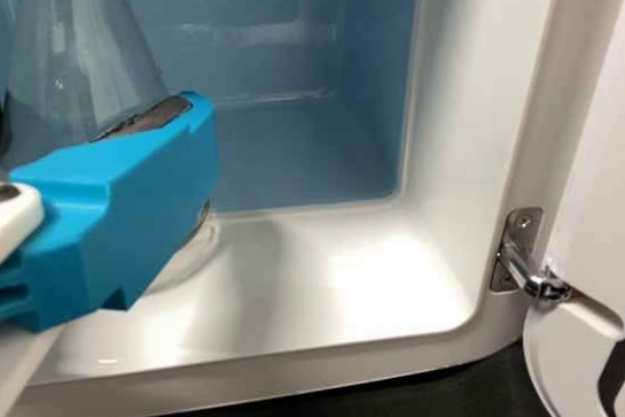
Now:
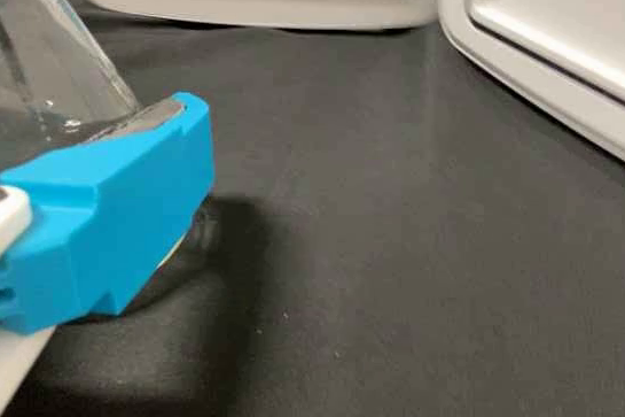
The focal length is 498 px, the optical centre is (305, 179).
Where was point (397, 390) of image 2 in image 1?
out of view
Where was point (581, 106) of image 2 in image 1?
out of view
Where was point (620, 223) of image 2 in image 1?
out of view
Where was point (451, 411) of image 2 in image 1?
out of view
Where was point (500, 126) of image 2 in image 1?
out of view
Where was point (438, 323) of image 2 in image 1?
out of view
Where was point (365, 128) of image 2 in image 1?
out of view
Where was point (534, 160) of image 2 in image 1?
out of view
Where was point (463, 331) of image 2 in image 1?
out of view
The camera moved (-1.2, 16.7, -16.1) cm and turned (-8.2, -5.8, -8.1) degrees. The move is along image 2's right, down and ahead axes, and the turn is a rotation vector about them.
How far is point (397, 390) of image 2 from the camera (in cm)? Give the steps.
Match in image 1: out of view, so can't triangulate
Depth by eye ≈ 15.5 cm
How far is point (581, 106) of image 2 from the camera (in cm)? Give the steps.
Match in image 1: out of view, so can't triangulate
Depth by eye ≈ 26.0 cm
